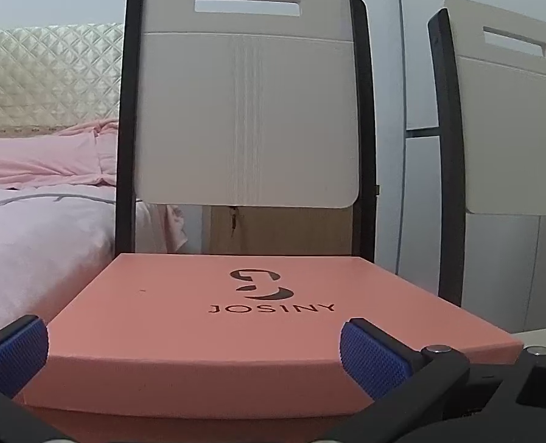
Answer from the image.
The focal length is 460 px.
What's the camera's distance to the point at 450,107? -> 609 mm.
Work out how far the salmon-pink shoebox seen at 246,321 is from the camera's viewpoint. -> 296 mm.
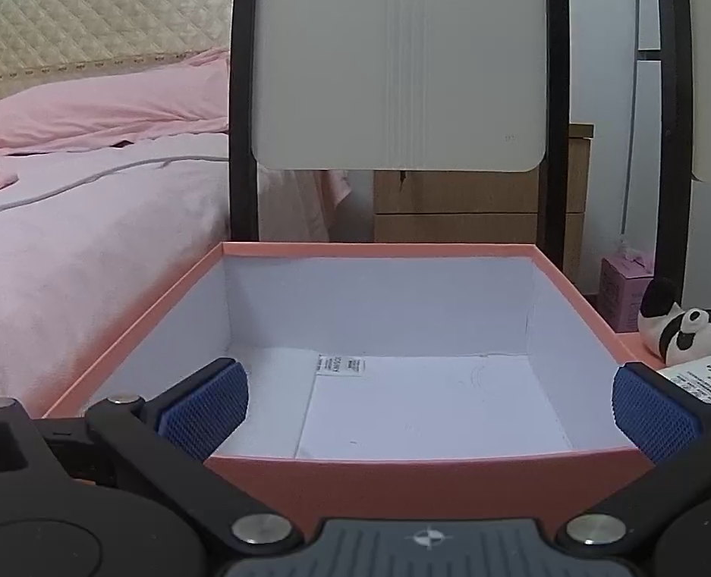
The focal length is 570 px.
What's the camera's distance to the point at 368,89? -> 532 mm.
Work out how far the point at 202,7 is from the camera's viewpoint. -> 1200 mm.
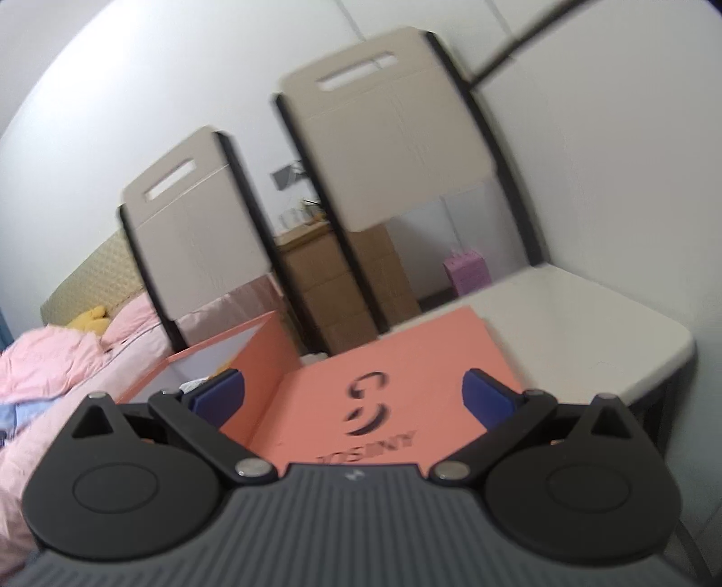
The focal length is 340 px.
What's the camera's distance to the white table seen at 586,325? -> 332 mm.
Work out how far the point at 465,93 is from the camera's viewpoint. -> 503 mm.
